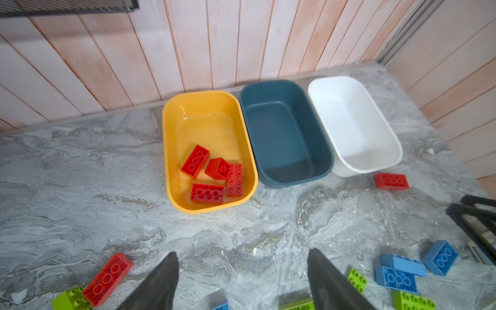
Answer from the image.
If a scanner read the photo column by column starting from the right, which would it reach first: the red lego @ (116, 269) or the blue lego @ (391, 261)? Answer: the blue lego
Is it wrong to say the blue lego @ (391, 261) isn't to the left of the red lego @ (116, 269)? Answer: no
